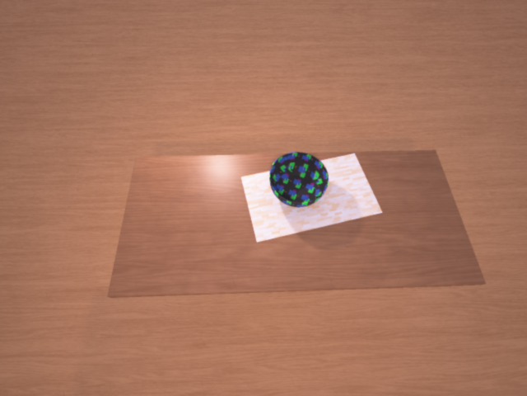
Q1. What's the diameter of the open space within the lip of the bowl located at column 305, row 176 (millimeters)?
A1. 204

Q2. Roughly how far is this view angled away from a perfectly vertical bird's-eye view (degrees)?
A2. 26

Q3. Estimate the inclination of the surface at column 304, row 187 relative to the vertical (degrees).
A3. 90

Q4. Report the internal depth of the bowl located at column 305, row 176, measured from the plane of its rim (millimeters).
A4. 94

